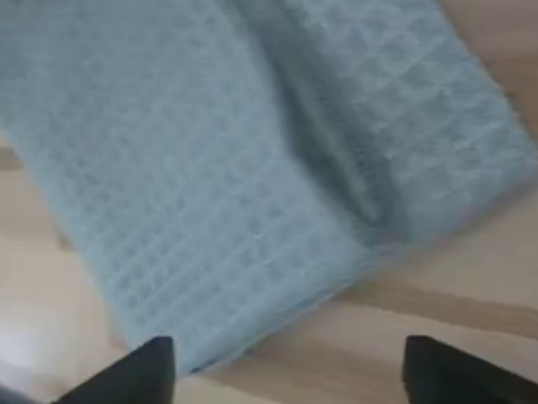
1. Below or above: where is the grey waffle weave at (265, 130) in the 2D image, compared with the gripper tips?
above
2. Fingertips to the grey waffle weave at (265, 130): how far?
7.0 cm
